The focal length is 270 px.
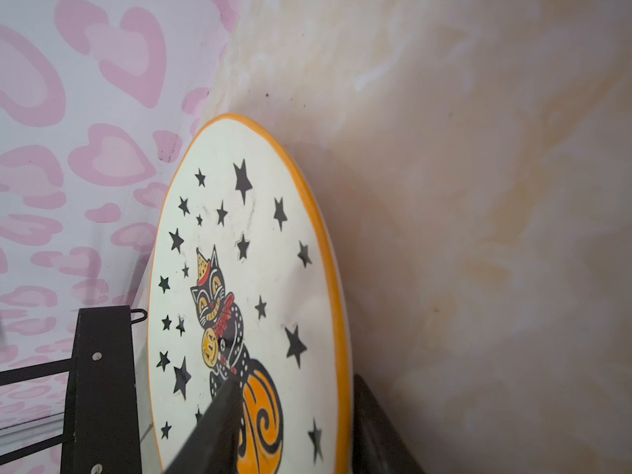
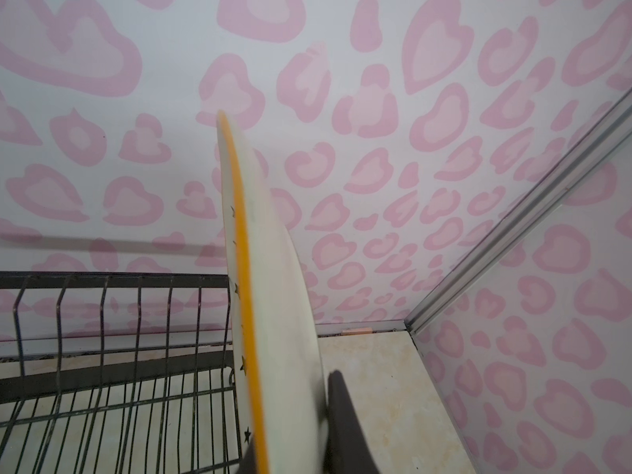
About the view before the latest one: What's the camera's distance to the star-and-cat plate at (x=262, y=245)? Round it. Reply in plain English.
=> It's 13 cm away.
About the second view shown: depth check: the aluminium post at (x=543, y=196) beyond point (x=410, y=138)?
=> yep
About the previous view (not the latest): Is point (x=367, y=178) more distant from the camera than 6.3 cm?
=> yep
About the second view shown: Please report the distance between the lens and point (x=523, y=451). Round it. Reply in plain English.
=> I'd estimate 45 cm.
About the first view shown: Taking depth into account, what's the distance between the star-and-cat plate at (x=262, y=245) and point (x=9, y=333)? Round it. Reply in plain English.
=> That's roughly 55 cm.
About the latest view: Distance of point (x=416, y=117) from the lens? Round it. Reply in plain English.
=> Depth: 30 cm.
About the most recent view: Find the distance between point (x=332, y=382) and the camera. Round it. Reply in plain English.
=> Depth: 8 cm.
